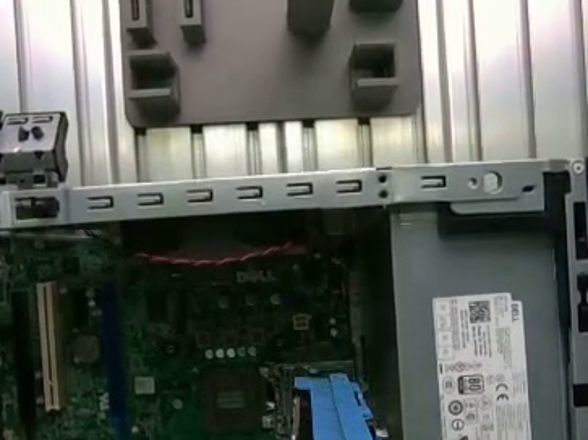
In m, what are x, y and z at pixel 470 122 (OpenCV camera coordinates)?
(0.128, -0.070, 0.468)

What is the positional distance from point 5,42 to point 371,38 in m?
0.260

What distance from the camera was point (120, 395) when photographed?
430 millimetres

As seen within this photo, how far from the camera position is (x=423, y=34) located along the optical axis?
0.474 metres

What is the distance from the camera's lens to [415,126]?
18.41 inches

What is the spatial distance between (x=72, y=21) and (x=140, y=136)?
0.312 feet

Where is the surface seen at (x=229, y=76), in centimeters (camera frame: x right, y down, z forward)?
(-4.5, -9.9, 46.2)

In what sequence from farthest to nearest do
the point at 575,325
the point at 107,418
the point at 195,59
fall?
the point at 195,59 > the point at 107,418 > the point at 575,325

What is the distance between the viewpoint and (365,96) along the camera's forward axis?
440mm

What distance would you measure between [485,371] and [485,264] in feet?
0.166

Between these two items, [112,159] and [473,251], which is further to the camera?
[112,159]

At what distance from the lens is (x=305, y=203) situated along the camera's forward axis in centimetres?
28.6

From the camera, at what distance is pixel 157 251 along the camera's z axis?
299 millimetres

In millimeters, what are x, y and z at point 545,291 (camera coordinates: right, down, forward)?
(119, 34, 297)

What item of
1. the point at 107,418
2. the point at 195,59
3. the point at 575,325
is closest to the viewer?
the point at 575,325

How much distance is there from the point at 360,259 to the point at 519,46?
19.8 cm

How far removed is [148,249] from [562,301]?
19.5 cm

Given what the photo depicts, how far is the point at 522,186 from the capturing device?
11.35 inches

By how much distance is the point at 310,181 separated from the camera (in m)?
0.287

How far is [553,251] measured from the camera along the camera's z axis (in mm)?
298

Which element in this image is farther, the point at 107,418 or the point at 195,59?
the point at 195,59

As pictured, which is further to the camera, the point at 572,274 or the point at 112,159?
the point at 112,159

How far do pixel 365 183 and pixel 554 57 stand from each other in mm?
265
